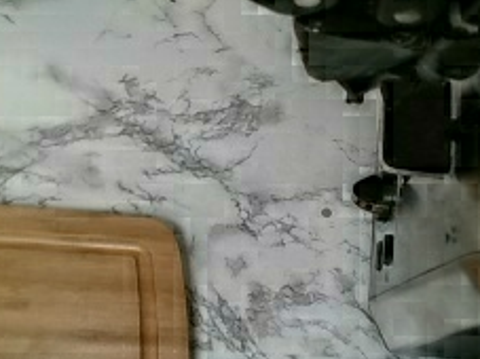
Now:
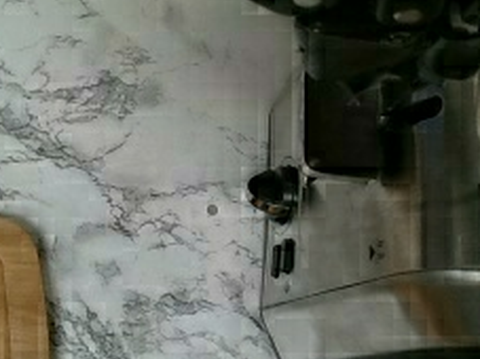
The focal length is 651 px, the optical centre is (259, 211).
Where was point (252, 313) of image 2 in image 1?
[362, 305]
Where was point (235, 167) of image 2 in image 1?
[348, 175]
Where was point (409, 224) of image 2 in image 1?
[477, 210]
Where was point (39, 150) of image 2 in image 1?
[181, 164]
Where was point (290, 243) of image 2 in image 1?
[390, 238]
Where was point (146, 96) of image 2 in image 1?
[270, 114]
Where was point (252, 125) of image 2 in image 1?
[364, 137]
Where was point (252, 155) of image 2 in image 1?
[363, 163]
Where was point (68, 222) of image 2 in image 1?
[204, 223]
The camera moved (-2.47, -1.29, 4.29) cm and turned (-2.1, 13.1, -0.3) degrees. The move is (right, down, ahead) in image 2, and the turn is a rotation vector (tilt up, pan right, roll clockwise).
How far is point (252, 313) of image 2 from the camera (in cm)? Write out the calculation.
In image 1: (362, 305)
Lens distortion: small
Without the rotation = (362, 305) rotated by (2.1, -13.1, 0.3) degrees = (212, 280)
Disparity in x = 212 − 252 = -40 px
Pixels from centre = 212 − 259 = -47 px
Depth = (focal length × move right − pixels from centre × move ahead) ÷ disparity = (651 × (-2.47) − (-47) × 4.29) ÷ (-40) = (-1607.97 − (-201.63)) ÷ (-40) = -1406.34 ÷ (-40) = 35.2 cm
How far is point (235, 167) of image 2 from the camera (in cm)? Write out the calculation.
In image 1: (348, 175)
Lens distortion: small
Without the rotation = (348, 175) rotated by (2.1, -13.1, 0.3) degrees = (199, 151)
Disparity in x = 199 − 235 = -36 px
Pixels from centre = 199 − 259 = -60 px
Depth = (focal length × move right − pixels from centre × move ahead) ÷ disparity = (651 × (-2.47) − (-60) × 4.29) ÷ (-36) = (-1607.97 − (-257.4)) ÷ (-36) = -1350.57 ÷ (-36) = 37.5 cm
